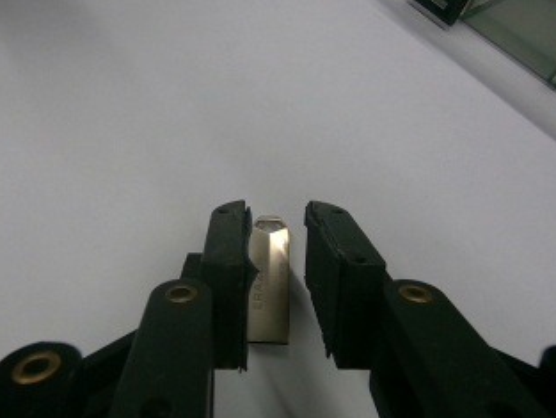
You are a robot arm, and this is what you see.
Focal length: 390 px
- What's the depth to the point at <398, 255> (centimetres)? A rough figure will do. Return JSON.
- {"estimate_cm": 12}
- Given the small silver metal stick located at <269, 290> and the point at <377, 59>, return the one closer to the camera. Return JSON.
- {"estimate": "small silver metal stick located at <269, 290>"}
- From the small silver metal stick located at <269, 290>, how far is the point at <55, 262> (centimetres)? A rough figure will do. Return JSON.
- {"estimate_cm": 7}
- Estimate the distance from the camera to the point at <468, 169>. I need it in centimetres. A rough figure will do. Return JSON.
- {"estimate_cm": 14}
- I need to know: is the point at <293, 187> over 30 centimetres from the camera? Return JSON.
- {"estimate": false}
